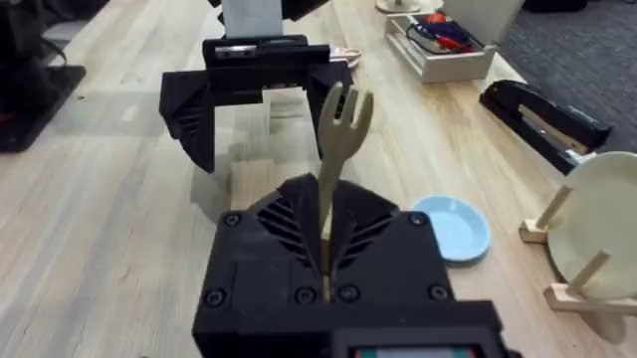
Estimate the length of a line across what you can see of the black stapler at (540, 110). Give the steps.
True size ≈ 13.8 cm
Edge pixels: (505, 80), (589, 152)
Size in pixels = √((589 − 505)² + (152 − 80)²) = 111 px
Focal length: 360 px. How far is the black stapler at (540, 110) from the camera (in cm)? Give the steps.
Distance = focal length × true size / size in pixels = 360 × 13.8 / 111 = 44.8 cm
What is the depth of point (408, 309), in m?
0.100
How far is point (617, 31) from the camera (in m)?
2.669
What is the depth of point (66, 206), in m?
0.381
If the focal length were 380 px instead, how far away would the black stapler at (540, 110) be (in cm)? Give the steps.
Distance = focal length × true size / size in pixels = 380 × 13.8 / 111 = 47.2 cm
